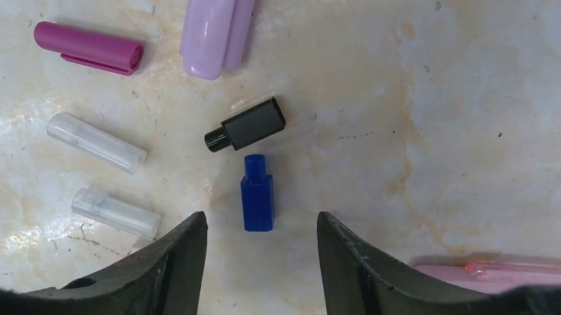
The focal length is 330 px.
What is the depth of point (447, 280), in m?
0.15
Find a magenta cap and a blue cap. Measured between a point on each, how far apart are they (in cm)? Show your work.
Magenta cap: pixel (111, 54), depth ≈ 12.9 cm
Blue cap: pixel (255, 181), depth ≈ 14.2 cm
Difference across the image ≈ 7.5 cm
Depth difference = 14.2 - 12.9 = 1.3 cm
Distance = sqrt(difference across the image^2 + depth difference^2) = sqrt(7.5^2 + 1.3^2) = 7.6 cm
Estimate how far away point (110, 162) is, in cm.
14.9
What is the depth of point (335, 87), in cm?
13.4
